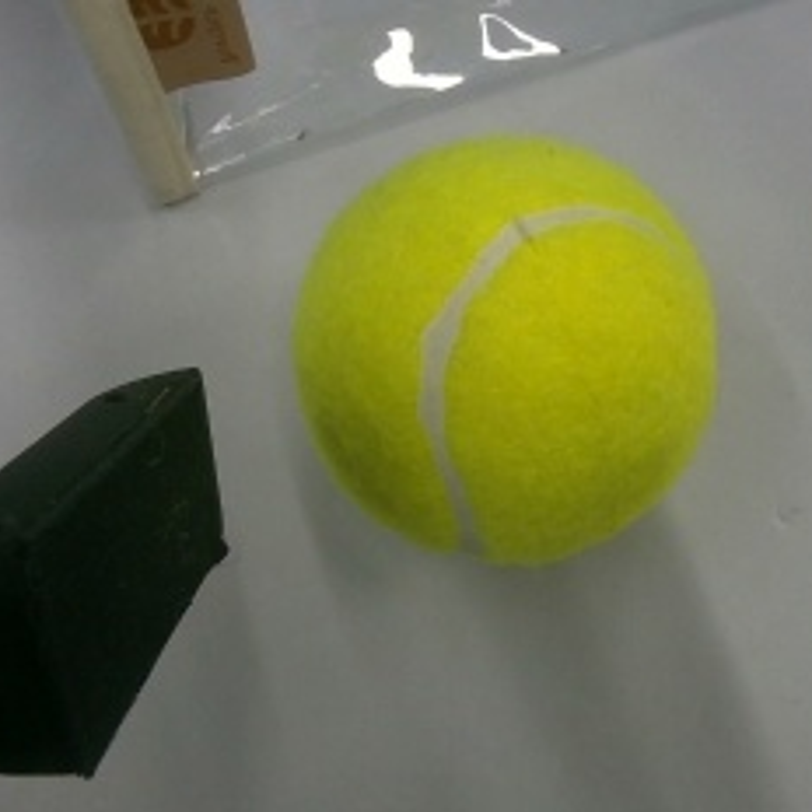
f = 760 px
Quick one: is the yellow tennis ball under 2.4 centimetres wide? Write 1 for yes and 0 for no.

0

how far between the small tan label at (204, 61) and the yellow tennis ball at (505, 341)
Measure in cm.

Straight line: 9.0 centimetres.

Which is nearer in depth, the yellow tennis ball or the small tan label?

The yellow tennis ball, by the look of it.

